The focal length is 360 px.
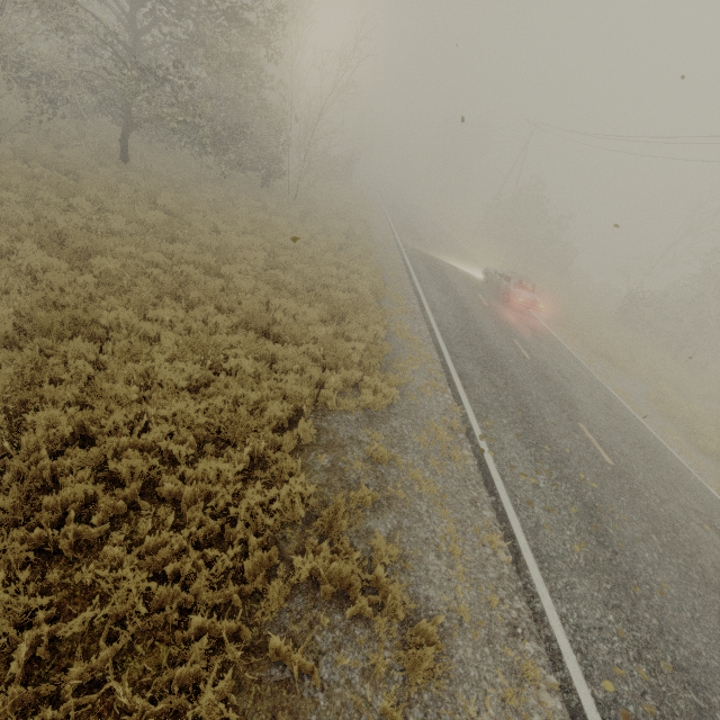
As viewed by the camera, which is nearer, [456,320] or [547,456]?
[547,456]

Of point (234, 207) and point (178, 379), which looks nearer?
point (178, 379)

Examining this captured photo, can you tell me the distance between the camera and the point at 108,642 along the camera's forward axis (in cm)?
358

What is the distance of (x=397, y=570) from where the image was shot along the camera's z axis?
16.0 feet

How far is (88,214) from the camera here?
35.4 feet

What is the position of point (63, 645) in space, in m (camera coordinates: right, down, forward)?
(-2.85, 2.74, 3.46)

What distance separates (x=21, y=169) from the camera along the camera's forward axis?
11.2 m

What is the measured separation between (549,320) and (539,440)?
14.1 m

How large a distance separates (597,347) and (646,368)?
3.10 m

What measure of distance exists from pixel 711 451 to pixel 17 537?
17.5m

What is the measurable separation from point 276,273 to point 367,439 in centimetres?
672

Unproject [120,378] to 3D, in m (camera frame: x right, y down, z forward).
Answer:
(-4.03, 0.31, 6.06)

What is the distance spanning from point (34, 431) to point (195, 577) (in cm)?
303

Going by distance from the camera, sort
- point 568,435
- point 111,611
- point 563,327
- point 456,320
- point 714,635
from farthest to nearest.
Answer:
point 563,327
point 456,320
point 568,435
point 714,635
point 111,611

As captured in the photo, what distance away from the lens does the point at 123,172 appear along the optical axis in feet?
50.3

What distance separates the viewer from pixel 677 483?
9289 millimetres

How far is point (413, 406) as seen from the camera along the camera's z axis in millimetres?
8516

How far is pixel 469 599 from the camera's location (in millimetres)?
5031

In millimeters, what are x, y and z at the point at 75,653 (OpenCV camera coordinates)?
(-2720, 2806, 3447)

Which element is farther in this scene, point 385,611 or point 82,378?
point 82,378

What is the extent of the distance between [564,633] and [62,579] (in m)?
6.20

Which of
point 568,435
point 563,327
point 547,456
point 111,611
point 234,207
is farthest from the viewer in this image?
point 563,327
